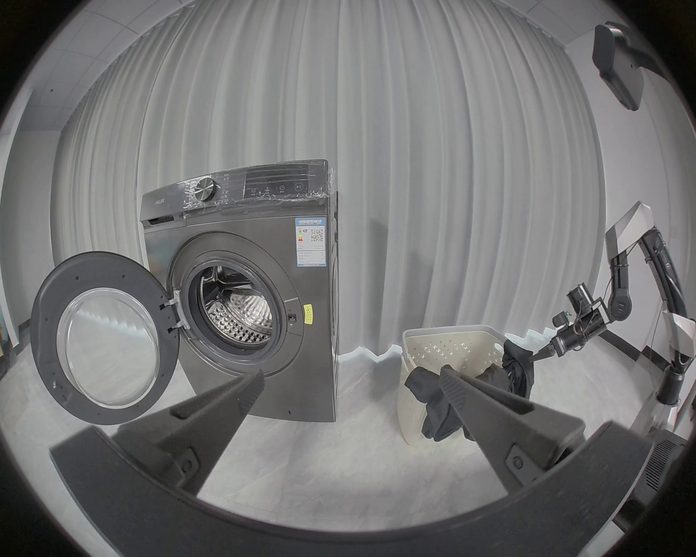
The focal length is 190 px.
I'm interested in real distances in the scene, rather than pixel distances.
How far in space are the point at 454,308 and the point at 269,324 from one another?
0.92 m

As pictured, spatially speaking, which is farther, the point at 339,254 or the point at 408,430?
the point at 339,254

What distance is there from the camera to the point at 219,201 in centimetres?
37.6

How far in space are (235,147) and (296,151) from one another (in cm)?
36.6

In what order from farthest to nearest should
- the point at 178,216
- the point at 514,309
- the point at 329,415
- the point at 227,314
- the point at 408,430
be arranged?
the point at 514,309, the point at 227,314, the point at 329,415, the point at 408,430, the point at 178,216

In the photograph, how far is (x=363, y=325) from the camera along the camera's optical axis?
1.04 m

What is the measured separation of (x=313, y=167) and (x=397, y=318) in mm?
874

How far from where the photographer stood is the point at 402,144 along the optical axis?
71.5 centimetres

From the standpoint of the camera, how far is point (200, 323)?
0.52 m

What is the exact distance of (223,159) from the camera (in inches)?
29.00

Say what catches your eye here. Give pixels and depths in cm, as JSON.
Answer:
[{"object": "basket", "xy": [453, 342], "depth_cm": 64.7}, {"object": "drum", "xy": [235, 312], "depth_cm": 75.1}]

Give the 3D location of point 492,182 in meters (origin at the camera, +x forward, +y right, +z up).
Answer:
(0.727, 0.720, 0.478)

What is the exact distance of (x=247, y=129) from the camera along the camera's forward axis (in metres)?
0.72

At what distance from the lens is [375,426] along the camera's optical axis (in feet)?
1.97

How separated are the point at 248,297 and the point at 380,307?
636 millimetres

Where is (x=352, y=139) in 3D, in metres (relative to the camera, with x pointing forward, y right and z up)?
(0.717, 0.021, 0.614)

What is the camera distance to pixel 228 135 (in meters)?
0.71

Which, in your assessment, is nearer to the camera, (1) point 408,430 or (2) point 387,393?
(1) point 408,430
